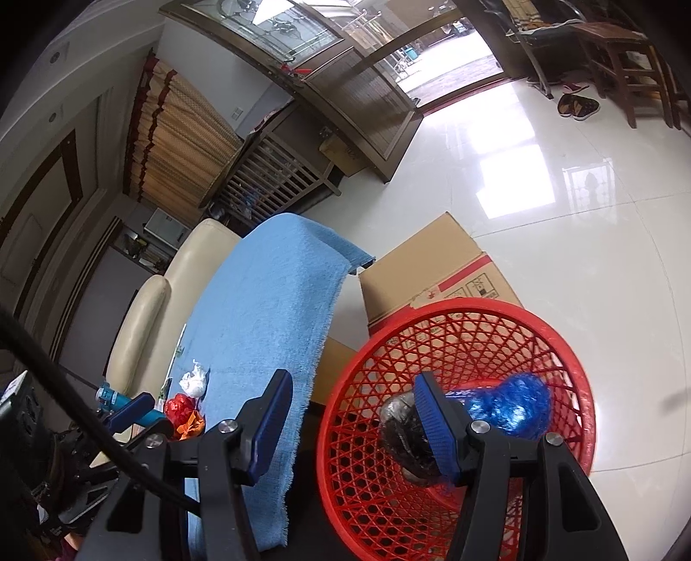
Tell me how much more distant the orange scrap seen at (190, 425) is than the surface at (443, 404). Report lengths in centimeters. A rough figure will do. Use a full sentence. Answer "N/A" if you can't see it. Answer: Taking the surface at (443, 404) as the reference, the orange scrap seen at (190, 425) is farther away by 25 centimetres.
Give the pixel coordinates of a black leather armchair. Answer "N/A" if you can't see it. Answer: N/A
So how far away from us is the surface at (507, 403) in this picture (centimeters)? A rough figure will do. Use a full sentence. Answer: Seen from the camera, the surface at (507, 403) lies at a depth of 17 centimetres.
